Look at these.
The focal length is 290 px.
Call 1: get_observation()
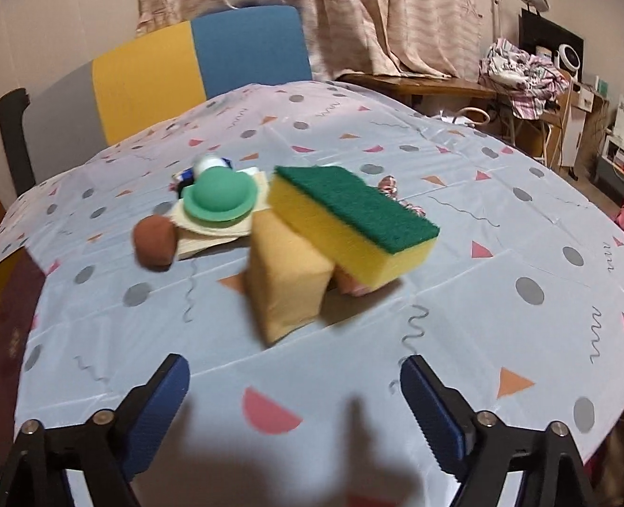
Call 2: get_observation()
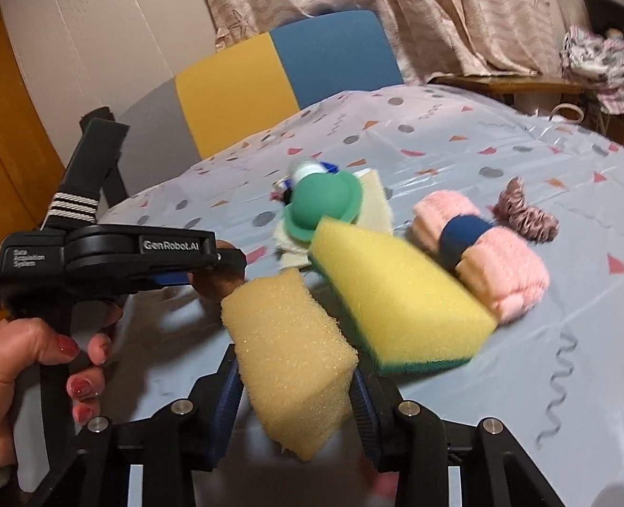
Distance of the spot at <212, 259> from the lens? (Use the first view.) 264 mm
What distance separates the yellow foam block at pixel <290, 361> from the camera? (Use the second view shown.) 96 mm
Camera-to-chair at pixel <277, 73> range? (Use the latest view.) 837 mm
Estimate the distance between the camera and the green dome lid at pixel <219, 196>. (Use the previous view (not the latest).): 261 mm
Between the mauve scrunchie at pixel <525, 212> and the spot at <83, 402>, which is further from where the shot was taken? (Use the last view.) The mauve scrunchie at pixel <525, 212>
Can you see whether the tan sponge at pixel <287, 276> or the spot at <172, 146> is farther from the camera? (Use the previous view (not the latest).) The spot at <172, 146>
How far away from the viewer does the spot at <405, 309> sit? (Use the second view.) 108 mm
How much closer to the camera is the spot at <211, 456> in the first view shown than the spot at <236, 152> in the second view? 714 mm
